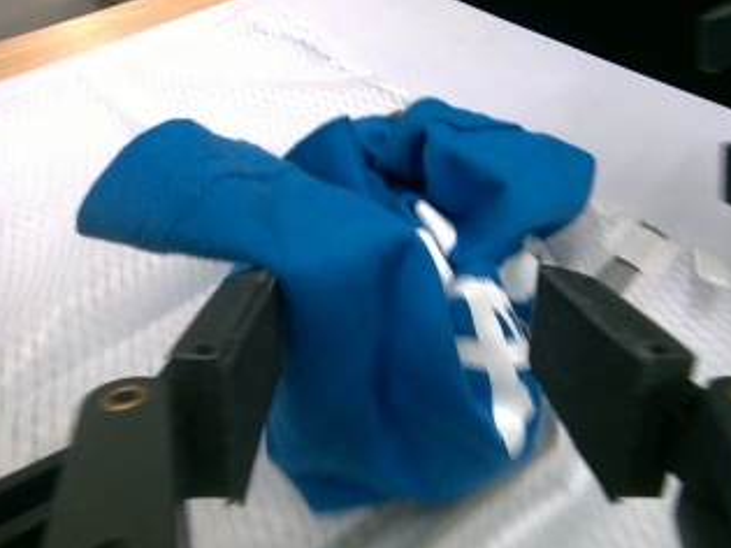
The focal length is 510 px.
[request] Say the depth of the blue cloth near [374, 228]. (in centimetres) Answer in a sentence.
[reply] In camera coordinates, the blue cloth near [374, 228] has a depth of 10.0cm.
[request] camera to the spot at [388, 277] distance pls
(in centimetres) Answer in a sentence.
[reply] The depth of the spot at [388, 277] is 9.8cm.
[request] Depth of the spot at [175, 212] from the viewer, in centimetres? Answer in a sentence.
[reply] Measured from the camera, the spot at [175, 212] is 11.1cm away.
[request] Has the spot at [676, 147] got more than 20cm of space between it and the camera? (yes/no)
[reply] yes
[request] quick q: the spot at [446, 391] under 20cm from the cam? (yes/no)
[reply] yes
[request] How much depth separates the spot at [504, 344] from the spot at [493, 63], in centimetres? Answer in a sentence.
[reply] The depth of the spot at [493, 63] exceeds that of the spot at [504, 344] by 23.4cm.
[request] How far away from the viewer does the spot at [358, 381] sit, in centimetres? Answer in a sentence.
[reply] The range from the camera to the spot at [358, 381] is 10.1cm.
